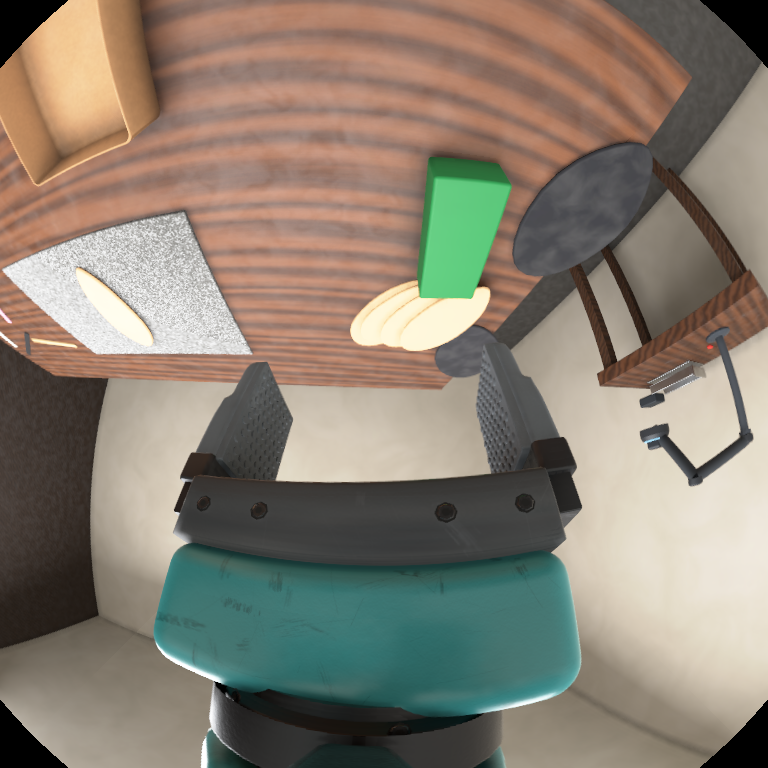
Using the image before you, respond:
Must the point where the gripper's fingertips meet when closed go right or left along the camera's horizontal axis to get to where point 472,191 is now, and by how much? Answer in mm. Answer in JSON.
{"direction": "right", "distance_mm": 89}

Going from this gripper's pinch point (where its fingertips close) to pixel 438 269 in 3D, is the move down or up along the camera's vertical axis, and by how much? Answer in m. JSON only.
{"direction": "up", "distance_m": 0.145}

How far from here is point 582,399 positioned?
1.490 meters

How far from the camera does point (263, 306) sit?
497mm

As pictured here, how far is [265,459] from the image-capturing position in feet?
0.374

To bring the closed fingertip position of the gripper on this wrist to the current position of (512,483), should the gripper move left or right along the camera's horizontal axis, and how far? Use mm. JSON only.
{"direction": "right", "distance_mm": 32}

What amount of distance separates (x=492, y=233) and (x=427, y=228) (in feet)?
0.243

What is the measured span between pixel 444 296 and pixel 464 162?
0.644 ft

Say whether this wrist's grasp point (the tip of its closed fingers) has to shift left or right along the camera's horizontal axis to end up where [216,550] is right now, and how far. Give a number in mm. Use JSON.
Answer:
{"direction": "left", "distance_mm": 37}

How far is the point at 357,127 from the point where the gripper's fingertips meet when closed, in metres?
0.264

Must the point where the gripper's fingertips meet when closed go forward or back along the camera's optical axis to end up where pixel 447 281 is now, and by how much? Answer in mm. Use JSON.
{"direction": "forward", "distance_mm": 246}

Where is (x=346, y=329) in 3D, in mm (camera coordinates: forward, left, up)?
(587, 75, 109)

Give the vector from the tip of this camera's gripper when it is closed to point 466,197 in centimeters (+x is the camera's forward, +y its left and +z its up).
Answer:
(11.8, -8.5, 18.5)

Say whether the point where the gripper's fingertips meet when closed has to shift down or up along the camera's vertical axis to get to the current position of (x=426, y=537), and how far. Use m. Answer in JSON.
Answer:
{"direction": "down", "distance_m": 0.030}

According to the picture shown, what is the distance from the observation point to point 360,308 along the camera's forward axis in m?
0.520

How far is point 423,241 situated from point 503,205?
11.1 cm

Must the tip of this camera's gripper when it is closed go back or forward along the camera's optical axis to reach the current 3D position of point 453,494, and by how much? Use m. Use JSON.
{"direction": "back", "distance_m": 0.070}

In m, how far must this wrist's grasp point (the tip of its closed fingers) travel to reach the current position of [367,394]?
2.224

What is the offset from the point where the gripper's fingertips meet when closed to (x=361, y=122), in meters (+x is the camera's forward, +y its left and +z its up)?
(0.078, 0.018, 0.251)

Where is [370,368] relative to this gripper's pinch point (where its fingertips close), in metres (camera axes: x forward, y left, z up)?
(0.640, 0.032, 0.041)
